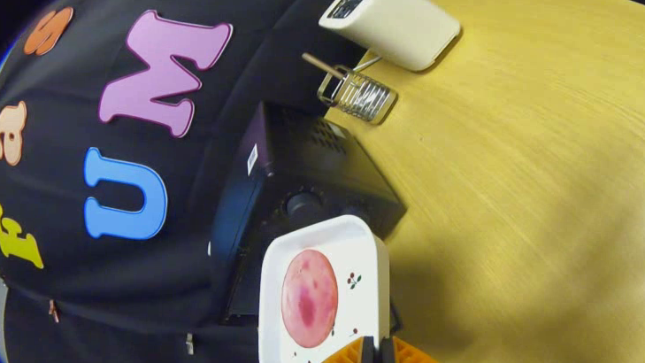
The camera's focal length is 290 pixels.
From where this photo was taken, how far away is the knob located at (301,204)? I need it in inches.
Answer: 11.4
What depth does the camera see the black toaster oven located at (303,167) at? I need it in inches.
Answer: 11.9
Is the wooden table located at (561,184) nearer to the camera than the surface at (571,329), or the other way round?
Answer: surface at (571,329)
